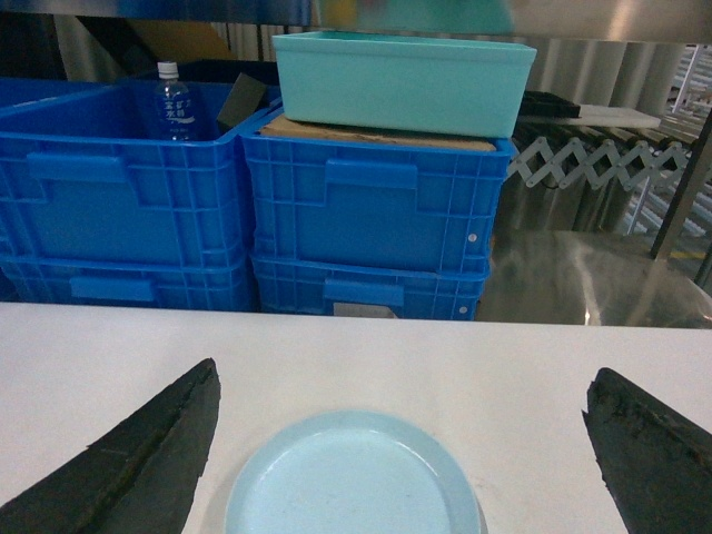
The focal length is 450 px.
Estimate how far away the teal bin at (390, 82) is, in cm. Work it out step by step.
True size ≈ 30.1 cm
Opposite edges: (278, 76), (523, 91)
Size in the image = √((523 − 278)² + (91 − 76)²) = 245 px
Distance from the camera = focal length × true size ÷ size in the image = 450 × 30.1 ÷ 245 = 55.3 cm
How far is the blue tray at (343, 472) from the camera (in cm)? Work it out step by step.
True size ≈ 18.1 cm
Opposite edges: (240, 472), (462, 472)
Size in the image = 462 − 240 = 222 px
Distance from the camera = focal length × true size ÷ size in the image = 450 × 18.1 ÷ 222 = 36.7 cm
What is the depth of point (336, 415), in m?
0.41
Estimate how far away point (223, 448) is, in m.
0.39
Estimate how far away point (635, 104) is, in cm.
203.0
